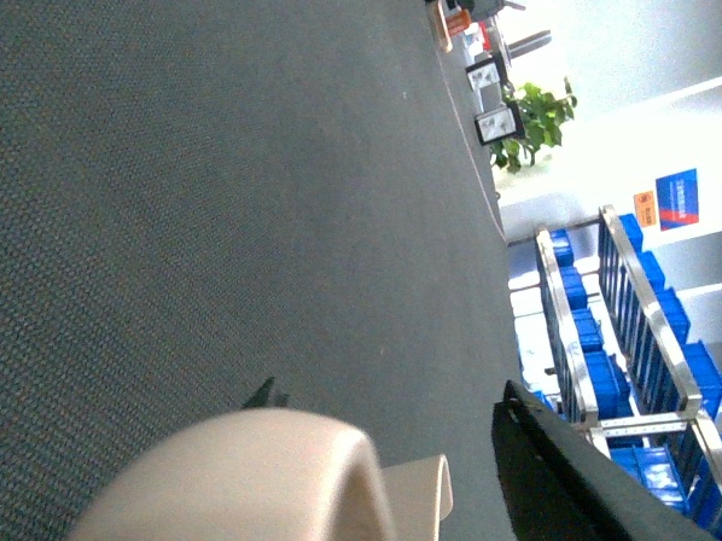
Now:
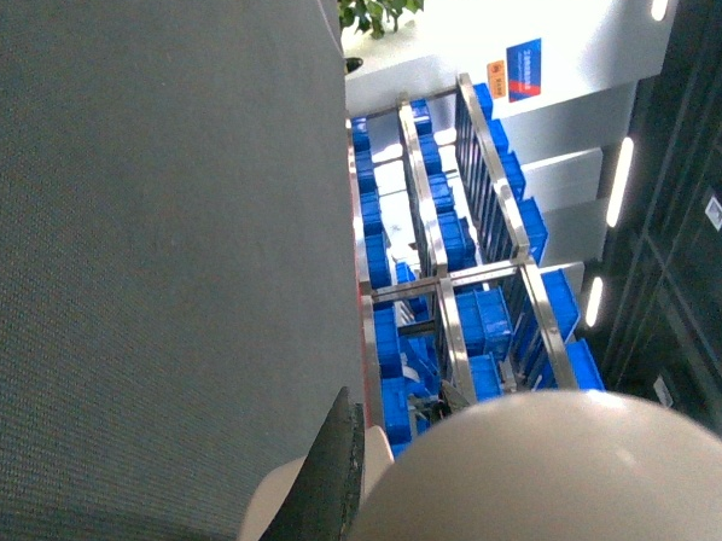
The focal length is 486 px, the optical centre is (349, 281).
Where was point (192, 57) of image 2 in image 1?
[441, 394]
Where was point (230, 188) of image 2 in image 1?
[470, 516]
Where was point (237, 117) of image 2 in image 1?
[464, 420]
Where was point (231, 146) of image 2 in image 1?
[465, 461]
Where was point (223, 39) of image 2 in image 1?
[451, 341]
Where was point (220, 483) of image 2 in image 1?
out of view
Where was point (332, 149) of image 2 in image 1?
[511, 365]
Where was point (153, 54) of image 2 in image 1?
[428, 430]
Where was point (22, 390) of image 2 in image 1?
out of view
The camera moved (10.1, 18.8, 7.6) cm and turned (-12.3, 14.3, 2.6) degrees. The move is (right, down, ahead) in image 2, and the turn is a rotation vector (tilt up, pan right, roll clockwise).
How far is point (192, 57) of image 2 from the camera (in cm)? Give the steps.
Match in image 1: (441, 394)
Lens distortion: small
Corrected for the turn = (441, 394) rotated by (12.3, -14.3, -2.6) degrees = (320, 285)
Parallax in y = 285 − 57 = 228 px
Pixels from centre = 285 − 281 = 4 px
Depth = (focal length × move down − pixels from centre × move ahead) / parallax = (486 × 18.8 − 4 × 7.6) / 228 = (9136.8 − 30.4) / 228 = 9106.4 / 228 = 39.9 cm
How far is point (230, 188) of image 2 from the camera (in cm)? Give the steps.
Match in image 1: (470, 516)
Lens distortion: small
Corrected for the turn = (470, 516) rotated by (12.3, -14.3, -2.6) degrees = (349, 390)
Parallax in y = 390 − 188 = 202 px
Pixels from centre = 390 − 281 = 109 px
Depth = (focal length × move down − pixels from centre × move ahead) / parallax = (486 × 18.8 − 109 × 7.6) / 202 = (9136.8 − 828.4) / 202 = 8308.4 / 202 = 41.1 cm
